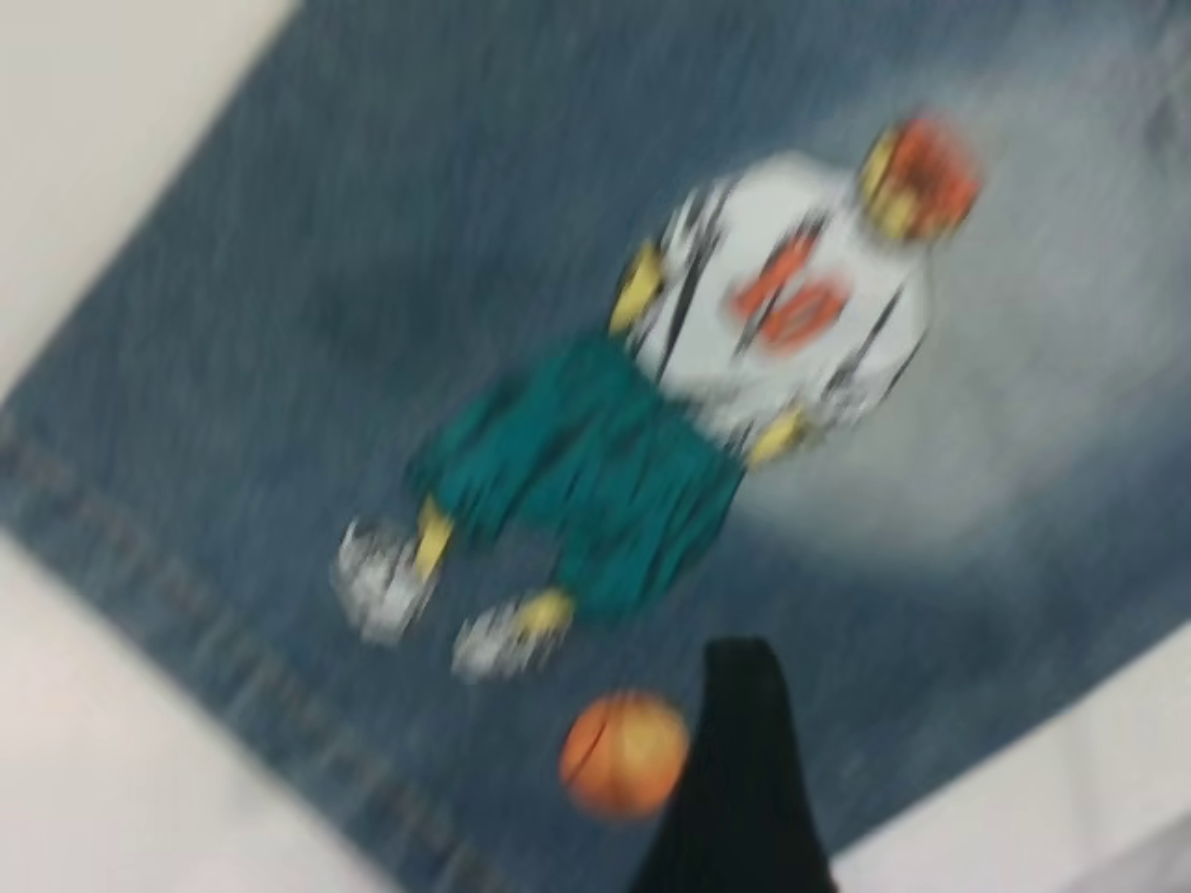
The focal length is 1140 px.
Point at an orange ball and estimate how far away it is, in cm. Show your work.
Location: (626, 748)
Opposite edges: (595, 812), (653, 696)
Apparent size = √((653 − 595)² + (812 − 696)²) = 130 px
Actual size ≈ 2.6 cm
Distance = focal length × actual size ÷ apparent size = 1140 × 2.6 ÷ 130 = 22.8 cm
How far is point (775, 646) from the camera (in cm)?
22.1
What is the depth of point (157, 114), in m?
0.198
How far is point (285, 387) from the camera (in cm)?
20.3
